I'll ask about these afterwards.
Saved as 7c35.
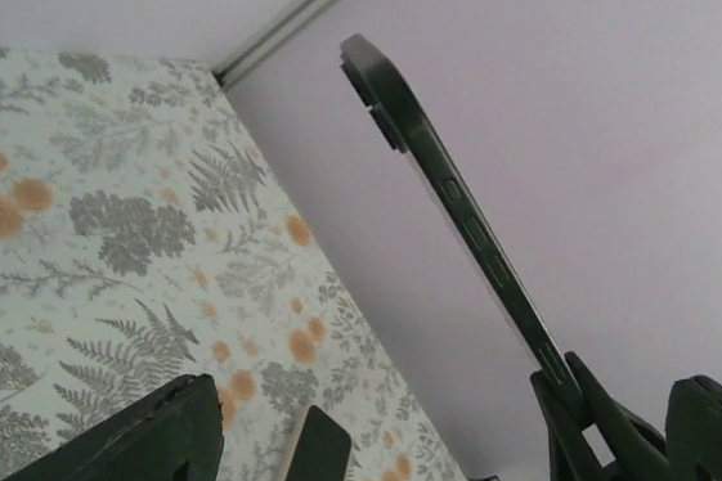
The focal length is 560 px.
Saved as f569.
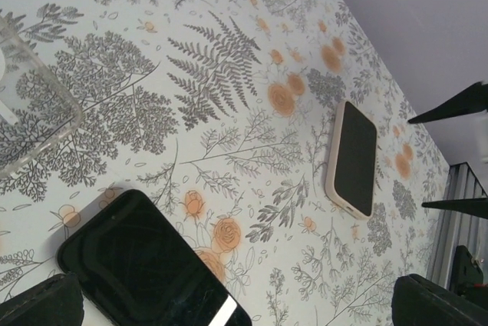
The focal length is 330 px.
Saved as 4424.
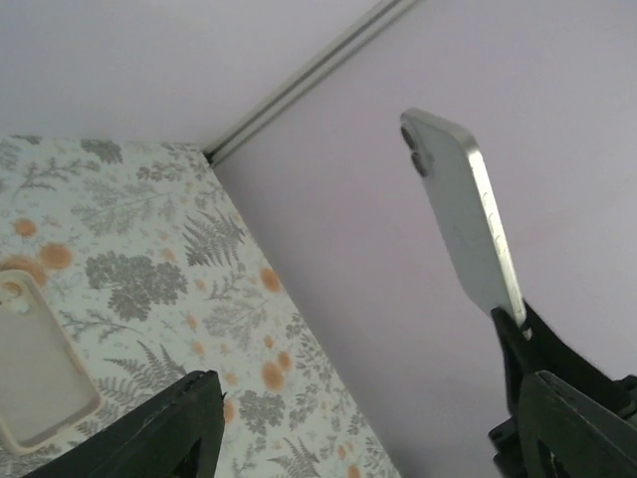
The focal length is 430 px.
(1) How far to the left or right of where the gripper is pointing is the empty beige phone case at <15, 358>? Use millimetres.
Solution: Maybe 299 mm left.
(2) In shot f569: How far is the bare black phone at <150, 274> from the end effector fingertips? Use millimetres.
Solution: Something like 146 mm.
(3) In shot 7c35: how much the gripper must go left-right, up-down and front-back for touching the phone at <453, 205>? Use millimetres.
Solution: Travel 2 mm right, 11 mm up and 57 mm forward.
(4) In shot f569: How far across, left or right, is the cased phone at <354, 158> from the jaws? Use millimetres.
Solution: About 144 mm right.
